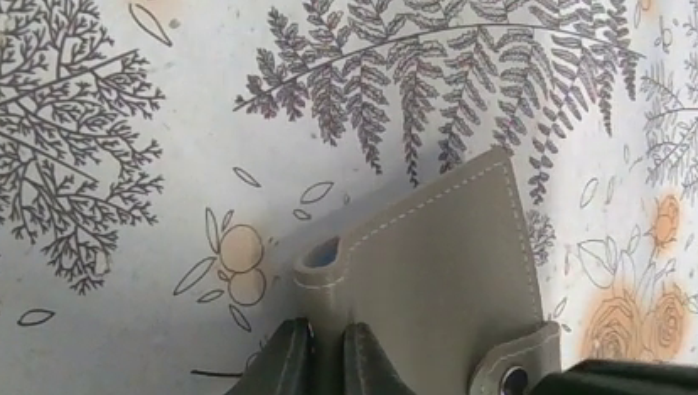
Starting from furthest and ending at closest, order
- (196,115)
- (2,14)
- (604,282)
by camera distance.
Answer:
1. (604,282)
2. (196,115)
3. (2,14)

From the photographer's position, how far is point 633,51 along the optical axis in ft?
0.80

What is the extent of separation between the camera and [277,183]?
14.8 cm

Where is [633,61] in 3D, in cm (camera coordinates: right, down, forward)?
(9.4, -4.5, 24.4)

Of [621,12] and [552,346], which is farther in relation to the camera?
[621,12]

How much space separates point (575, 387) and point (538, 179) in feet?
0.23

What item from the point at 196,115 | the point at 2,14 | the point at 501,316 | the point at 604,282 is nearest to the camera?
the point at 2,14

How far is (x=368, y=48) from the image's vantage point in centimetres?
16.3

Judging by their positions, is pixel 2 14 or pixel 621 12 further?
pixel 621 12

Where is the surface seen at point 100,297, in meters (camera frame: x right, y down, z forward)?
(-0.043, 0.017, 0.123)

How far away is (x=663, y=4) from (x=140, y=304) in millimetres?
213

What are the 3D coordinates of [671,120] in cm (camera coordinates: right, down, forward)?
(11.6, -2.7, 26.4)

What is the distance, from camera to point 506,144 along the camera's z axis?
0.650 feet

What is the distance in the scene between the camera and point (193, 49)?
134 millimetres

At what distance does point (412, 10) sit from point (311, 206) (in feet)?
0.18

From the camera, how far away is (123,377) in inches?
4.96

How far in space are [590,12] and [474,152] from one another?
7.0 centimetres

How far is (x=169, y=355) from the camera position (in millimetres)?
132

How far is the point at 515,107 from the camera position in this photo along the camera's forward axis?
0.20 meters

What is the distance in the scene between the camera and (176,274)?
13.2cm

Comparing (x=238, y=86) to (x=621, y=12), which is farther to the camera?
(x=621, y=12)

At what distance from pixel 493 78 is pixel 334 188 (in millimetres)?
62
